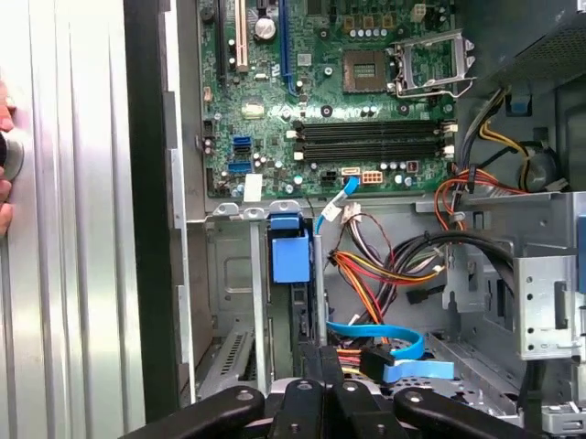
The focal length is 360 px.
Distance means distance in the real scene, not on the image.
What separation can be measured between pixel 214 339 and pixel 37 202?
0.759 ft

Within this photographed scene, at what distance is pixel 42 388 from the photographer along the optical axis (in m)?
0.37

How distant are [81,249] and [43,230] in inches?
1.70

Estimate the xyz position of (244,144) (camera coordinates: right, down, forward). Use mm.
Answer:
(-44, -78, 348)

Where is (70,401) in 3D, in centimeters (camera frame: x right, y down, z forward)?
(-23.4, 18.6, 37.9)

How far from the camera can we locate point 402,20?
1.145ft

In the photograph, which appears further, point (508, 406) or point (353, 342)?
point (353, 342)

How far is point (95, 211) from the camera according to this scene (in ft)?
1.22

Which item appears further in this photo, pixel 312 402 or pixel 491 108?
pixel 491 108

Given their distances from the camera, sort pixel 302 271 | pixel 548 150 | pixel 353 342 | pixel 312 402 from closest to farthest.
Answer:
pixel 312 402 → pixel 302 271 → pixel 353 342 → pixel 548 150

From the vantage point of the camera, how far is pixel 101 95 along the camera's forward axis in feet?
1.21

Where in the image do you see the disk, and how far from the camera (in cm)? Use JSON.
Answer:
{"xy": [301, 312], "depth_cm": 22.0}

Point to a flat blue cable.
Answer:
[415,342]

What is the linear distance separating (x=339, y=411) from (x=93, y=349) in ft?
1.17

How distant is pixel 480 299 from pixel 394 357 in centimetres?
18.4

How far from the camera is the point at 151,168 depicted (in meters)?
0.20

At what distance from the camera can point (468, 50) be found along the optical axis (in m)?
0.33

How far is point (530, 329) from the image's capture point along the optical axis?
0.698ft

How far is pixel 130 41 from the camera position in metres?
0.19
